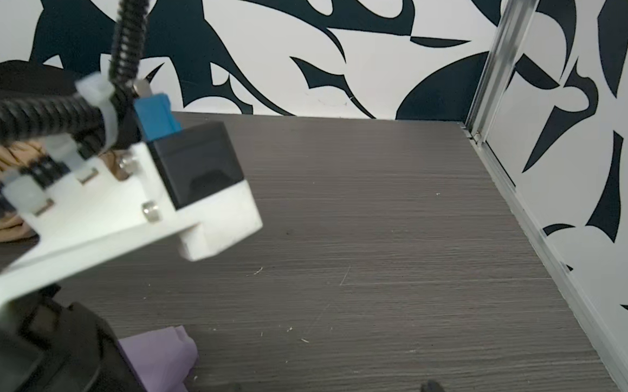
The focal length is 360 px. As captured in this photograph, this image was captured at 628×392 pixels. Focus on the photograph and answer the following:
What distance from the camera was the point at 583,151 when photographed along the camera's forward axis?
0.438 meters

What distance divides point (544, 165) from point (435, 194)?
174mm

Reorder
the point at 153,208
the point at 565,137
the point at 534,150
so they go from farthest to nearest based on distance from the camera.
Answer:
the point at 534,150 → the point at 565,137 → the point at 153,208

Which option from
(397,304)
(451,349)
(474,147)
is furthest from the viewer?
(474,147)

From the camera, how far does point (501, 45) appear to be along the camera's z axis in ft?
1.897

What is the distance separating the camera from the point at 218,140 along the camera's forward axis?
139 mm

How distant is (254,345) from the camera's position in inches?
13.11

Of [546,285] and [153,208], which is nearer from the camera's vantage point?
[153,208]

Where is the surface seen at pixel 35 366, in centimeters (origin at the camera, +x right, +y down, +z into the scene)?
(-6.5, 3.8, 9.0)

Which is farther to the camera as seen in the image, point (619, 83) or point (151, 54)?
point (151, 54)

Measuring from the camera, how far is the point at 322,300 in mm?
369

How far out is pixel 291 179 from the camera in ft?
1.654

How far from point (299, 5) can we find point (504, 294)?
475 millimetres

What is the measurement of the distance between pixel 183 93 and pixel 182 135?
0.556m

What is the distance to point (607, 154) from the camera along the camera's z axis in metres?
0.401

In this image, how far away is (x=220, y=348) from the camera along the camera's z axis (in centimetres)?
33.1

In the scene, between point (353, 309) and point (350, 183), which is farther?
point (350, 183)

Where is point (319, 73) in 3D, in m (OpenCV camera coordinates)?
(0.011, -0.197, 0.624)

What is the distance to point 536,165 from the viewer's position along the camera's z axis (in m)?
0.526

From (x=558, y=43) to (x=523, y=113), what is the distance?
0.108 metres

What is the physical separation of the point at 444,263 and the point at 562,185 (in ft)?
0.717

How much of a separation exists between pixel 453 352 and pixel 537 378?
75 mm

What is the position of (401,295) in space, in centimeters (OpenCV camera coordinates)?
(9.2, 9.7, 37.4)
